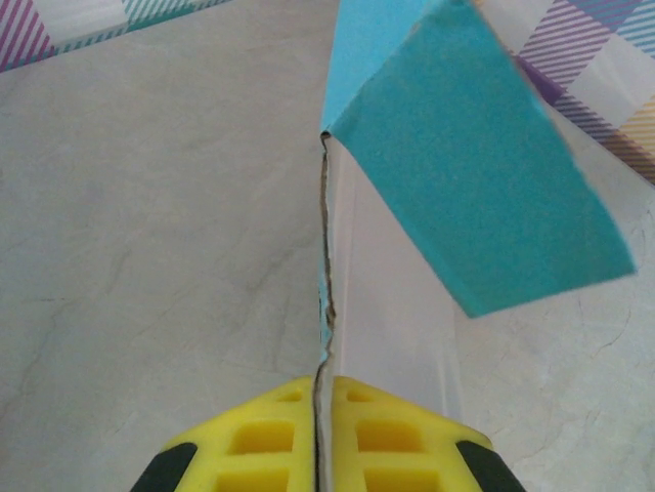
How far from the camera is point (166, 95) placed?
42.7cm

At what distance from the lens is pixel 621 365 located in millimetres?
364

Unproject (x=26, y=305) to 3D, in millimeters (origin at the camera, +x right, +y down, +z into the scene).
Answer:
(-225, 45, 303)

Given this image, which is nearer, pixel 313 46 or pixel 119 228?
pixel 119 228

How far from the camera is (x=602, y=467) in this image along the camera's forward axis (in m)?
0.317

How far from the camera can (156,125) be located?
1.331 feet

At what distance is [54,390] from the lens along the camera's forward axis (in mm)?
280

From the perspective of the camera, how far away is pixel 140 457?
0.885 feet

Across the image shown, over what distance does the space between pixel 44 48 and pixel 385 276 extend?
44.3cm

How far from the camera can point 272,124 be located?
43.3 cm

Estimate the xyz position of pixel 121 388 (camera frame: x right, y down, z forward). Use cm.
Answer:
(-14.5, 10.2, 28.7)

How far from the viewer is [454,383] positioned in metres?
0.329

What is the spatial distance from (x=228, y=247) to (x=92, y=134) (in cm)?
18.2

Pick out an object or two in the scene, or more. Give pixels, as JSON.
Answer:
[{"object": "paper box", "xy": [481, 174]}]

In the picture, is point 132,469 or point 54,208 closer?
point 132,469

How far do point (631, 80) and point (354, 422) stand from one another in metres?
0.646

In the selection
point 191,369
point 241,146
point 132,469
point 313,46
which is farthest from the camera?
point 313,46

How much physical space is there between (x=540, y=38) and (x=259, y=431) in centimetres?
67.9
